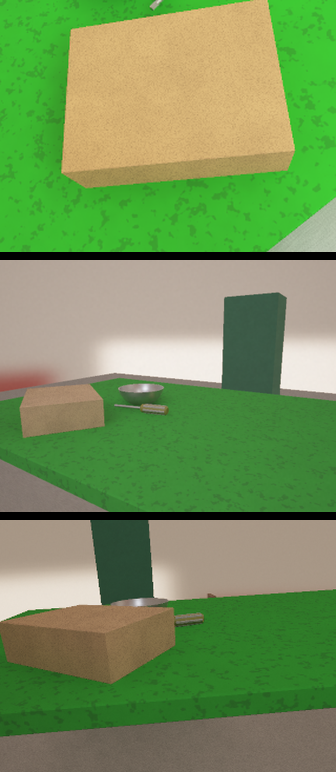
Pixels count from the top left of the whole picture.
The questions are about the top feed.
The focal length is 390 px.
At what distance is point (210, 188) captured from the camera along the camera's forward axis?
15.91 inches

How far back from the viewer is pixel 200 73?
38.3 centimetres

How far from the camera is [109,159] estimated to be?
0.365 meters

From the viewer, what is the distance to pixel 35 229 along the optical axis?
42.1cm

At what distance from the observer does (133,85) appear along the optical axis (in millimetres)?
391

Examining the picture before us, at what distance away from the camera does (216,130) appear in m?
0.357

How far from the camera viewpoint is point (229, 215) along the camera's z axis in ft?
1.283

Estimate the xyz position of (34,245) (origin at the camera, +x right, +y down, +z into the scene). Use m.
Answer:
(-0.144, 0.129, 0.414)

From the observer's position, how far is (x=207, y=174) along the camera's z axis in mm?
399
